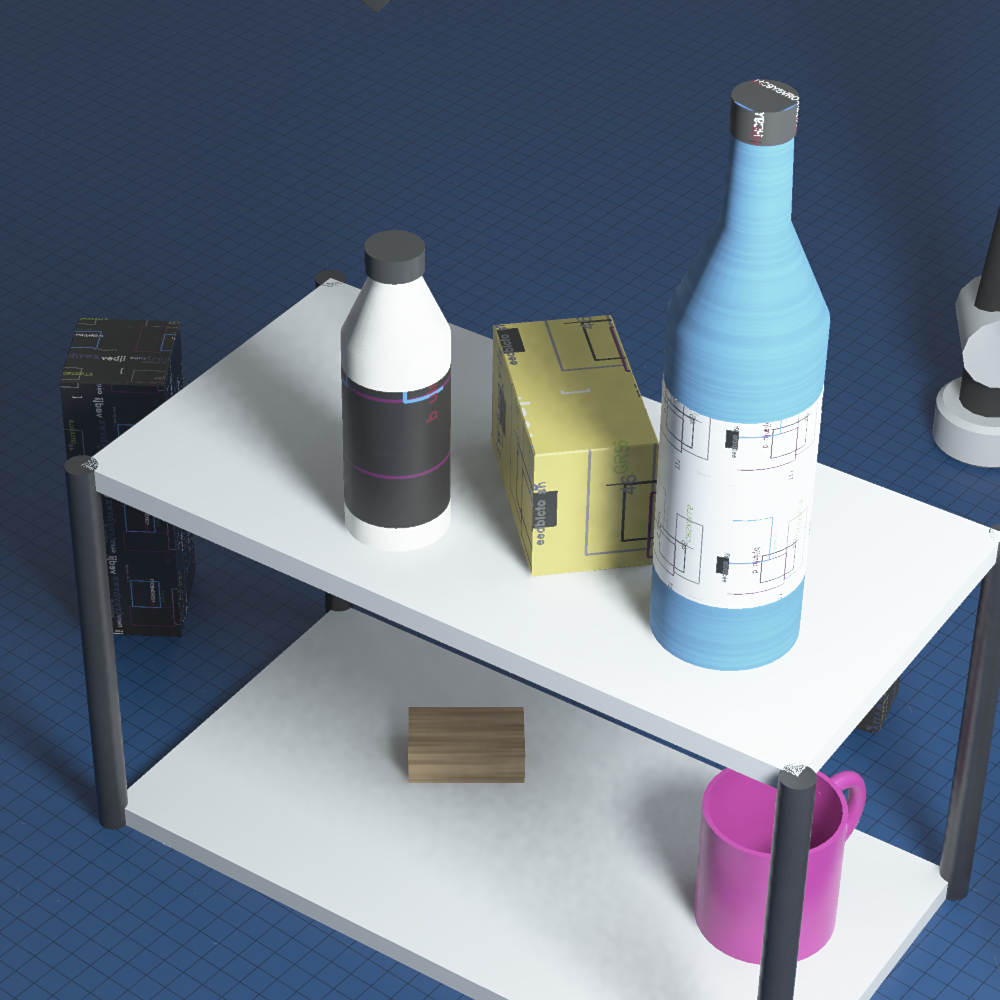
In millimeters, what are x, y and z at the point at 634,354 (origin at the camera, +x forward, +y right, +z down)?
(2108, 99, -107)

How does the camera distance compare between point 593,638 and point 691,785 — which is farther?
point 691,785

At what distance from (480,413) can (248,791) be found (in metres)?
0.285

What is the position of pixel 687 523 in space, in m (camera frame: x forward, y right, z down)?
(1.375, 0.090, 0.011)

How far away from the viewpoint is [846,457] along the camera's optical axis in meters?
2.008

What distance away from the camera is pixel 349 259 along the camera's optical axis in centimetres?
220.7

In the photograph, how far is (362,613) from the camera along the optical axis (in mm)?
1843

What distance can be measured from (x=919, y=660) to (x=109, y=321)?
0.555 metres

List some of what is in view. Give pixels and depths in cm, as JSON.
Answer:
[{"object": "bottle", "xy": [396, 401], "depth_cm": 143.5}]

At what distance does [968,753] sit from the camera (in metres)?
1.594

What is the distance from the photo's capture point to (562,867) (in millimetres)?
1660

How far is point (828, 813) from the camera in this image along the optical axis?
1609 millimetres

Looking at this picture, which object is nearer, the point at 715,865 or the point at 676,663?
the point at 676,663

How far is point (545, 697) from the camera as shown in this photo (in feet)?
5.837

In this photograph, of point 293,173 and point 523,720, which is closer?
point 523,720

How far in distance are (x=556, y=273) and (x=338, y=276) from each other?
1.680 feet

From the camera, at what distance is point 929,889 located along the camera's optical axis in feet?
5.410

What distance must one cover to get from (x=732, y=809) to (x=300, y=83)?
1006 millimetres
